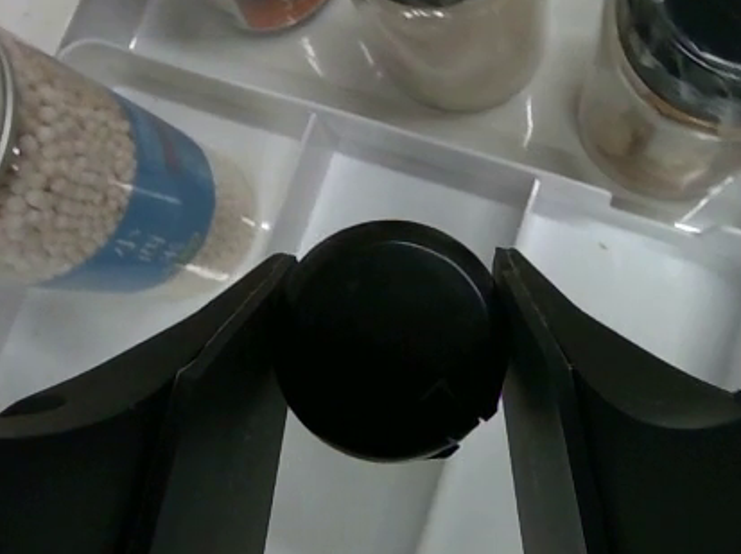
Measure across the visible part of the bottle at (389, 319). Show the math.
Real size ≈ 4.1 cm
Endpoints: (389, 221), (389, 461)
Apparent size = 461 − 221 = 240 px
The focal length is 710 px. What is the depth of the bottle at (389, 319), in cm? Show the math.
Depth = focal length × real size ÷ apparent size = 710 × 4.1 ÷ 240 = 12.1 cm
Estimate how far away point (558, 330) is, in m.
0.10
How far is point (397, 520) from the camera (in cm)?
24.2
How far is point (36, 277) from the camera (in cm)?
17.4
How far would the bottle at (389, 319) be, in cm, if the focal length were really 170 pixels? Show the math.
Depth = focal length × real size ÷ apparent size = 170 × 4.1 ÷ 240 = 2.9 cm
